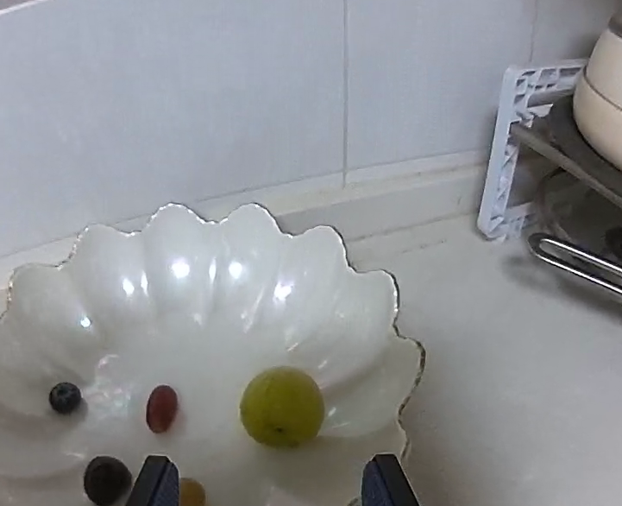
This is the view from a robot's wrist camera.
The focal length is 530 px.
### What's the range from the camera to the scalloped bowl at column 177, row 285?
About 386 millimeters.

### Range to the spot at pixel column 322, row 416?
About 286 millimeters.

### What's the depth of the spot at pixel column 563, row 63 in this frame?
About 385 millimeters.

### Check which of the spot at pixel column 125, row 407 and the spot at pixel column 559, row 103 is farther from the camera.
The spot at pixel column 559, row 103.

